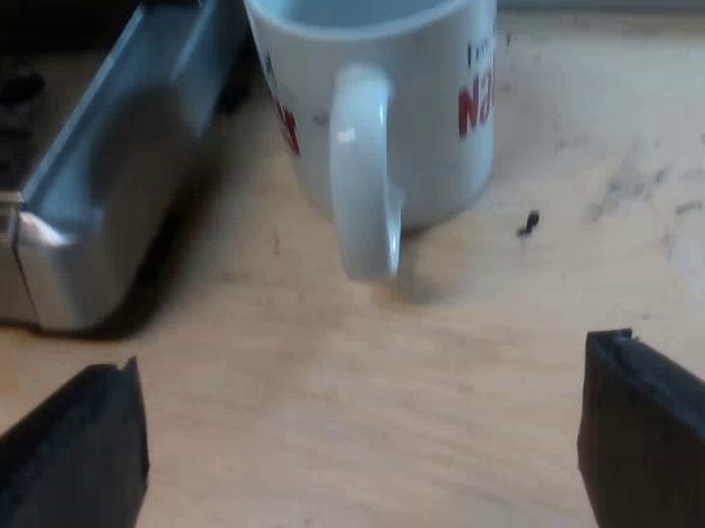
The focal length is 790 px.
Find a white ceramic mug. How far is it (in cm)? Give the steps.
Position in the image: (422, 125)
Opposite edges: (271, 91), (493, 91)
Size in pixels = 493 - 271 = 222 px
Physical size: about 7.7 cm
Depth = focal length * physical size / size in pixels = 790 * 7.7 / 222 = 27.4 cm
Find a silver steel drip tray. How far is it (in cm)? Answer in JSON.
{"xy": [109, 190], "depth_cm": 26.5}
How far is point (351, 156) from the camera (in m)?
0.223
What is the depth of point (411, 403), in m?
0.255
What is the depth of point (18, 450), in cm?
8.1
